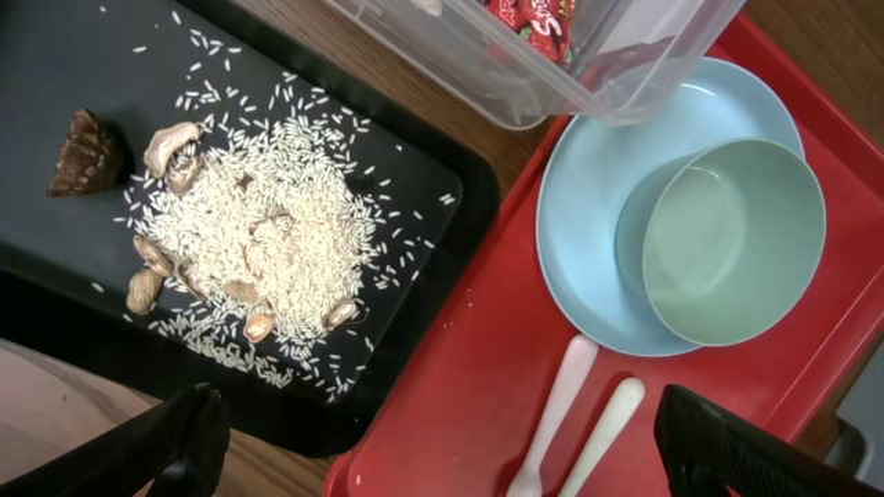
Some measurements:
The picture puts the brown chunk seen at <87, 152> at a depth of 207 millimetres.
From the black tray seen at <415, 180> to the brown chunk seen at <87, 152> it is 159 millimetres.
